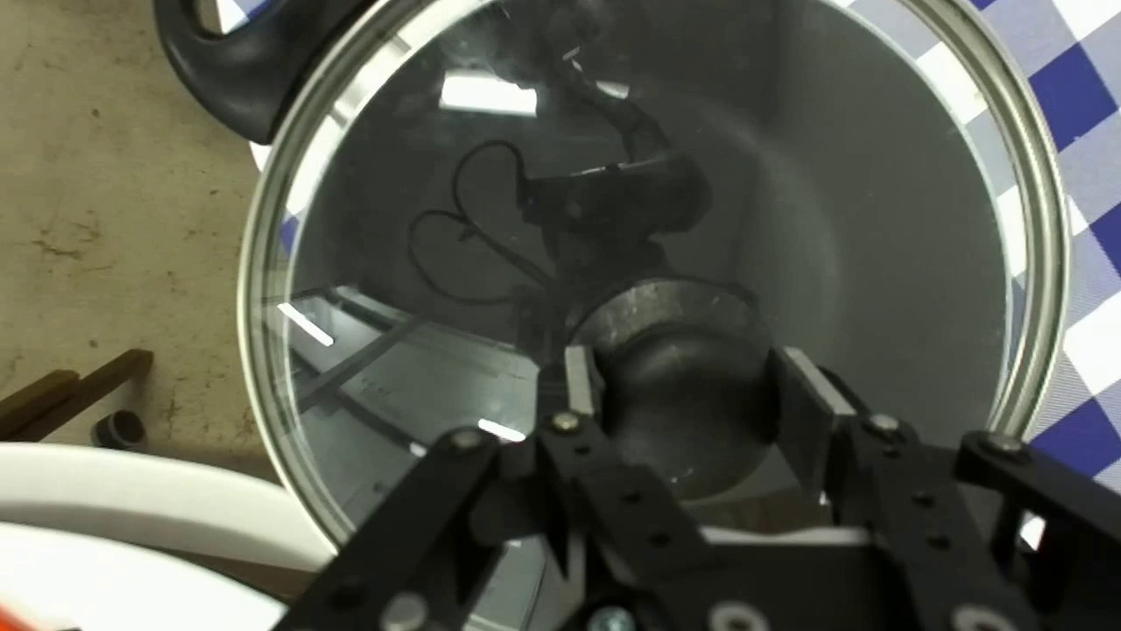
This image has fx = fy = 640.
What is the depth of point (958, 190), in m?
0.193
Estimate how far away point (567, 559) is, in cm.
12.0
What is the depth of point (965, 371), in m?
0.206
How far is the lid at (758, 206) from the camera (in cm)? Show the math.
Physical size ≈ 24.0 cm
Opposite edges: (242, 291), (1053, 159)
Size in pixels = √((1053 − 242)² + (291 − 159)²) = 822 px
Depth = focal length × physical size ÷ size in pixels = 640 × 24.0 ÷ 822 = 18.7 cm
